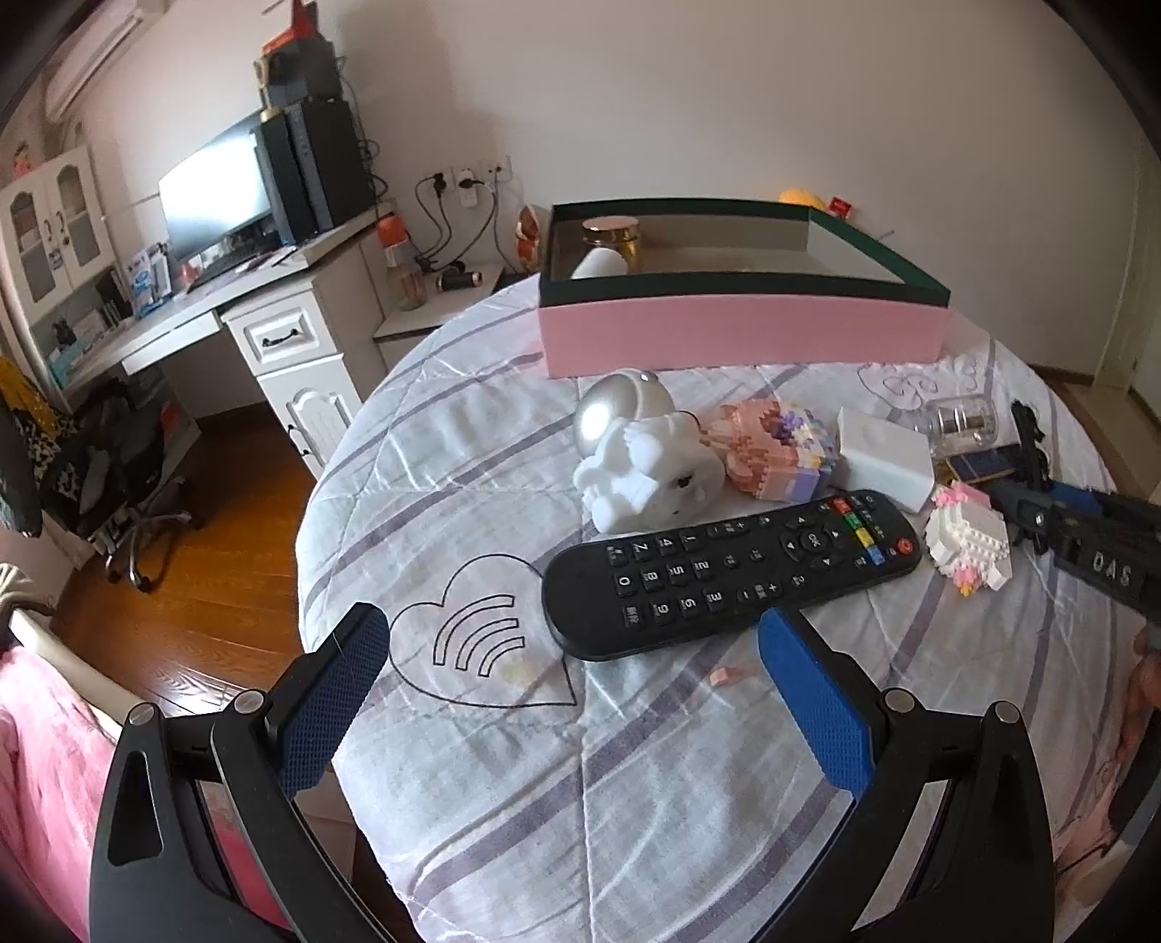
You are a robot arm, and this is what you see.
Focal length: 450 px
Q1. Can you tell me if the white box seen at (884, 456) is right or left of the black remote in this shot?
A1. right

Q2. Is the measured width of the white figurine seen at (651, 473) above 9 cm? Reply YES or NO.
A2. NO

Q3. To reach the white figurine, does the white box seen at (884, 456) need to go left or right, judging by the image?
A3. left

